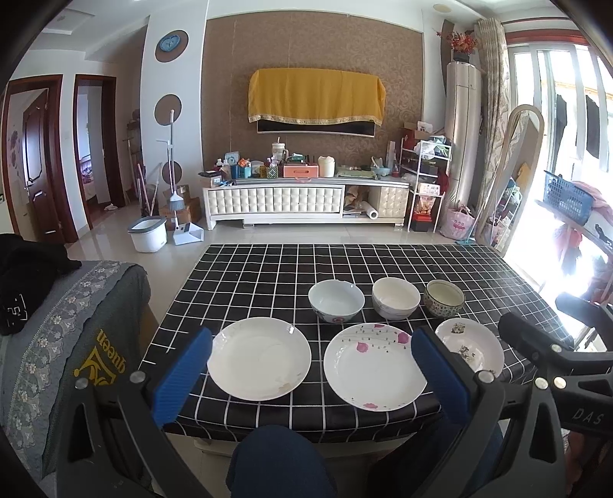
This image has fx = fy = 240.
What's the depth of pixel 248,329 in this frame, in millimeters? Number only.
420
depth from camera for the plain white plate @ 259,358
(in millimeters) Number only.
373
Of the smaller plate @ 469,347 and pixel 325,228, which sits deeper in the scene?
pixel 325,228
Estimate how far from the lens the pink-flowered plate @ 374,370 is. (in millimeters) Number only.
372
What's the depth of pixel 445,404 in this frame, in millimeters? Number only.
68
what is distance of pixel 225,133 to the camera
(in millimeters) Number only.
1822
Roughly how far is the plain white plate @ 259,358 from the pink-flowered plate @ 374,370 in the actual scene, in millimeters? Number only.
203
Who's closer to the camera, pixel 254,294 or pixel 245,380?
pixel 245,380
